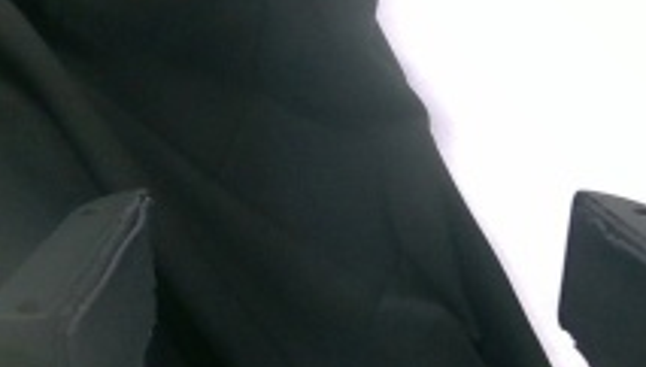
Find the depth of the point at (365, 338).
16.3 centimeters

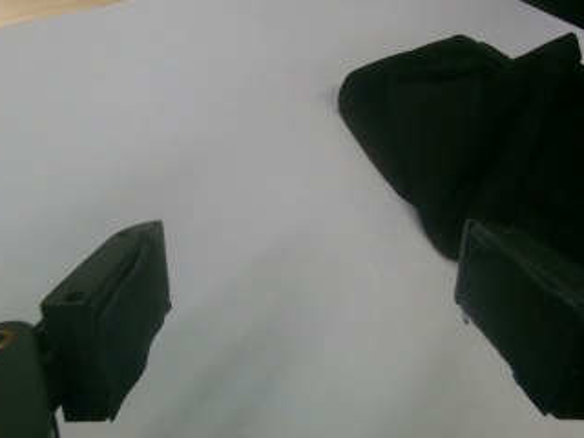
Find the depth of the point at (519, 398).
17.2 centimeters

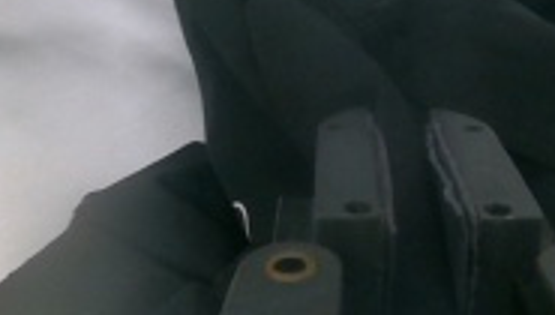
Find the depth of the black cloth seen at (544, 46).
16.3 centimeters

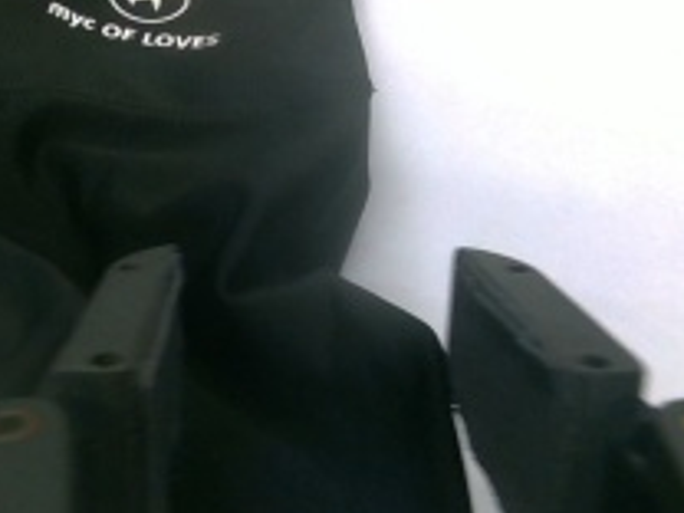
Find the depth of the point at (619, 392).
7.3 centimeters

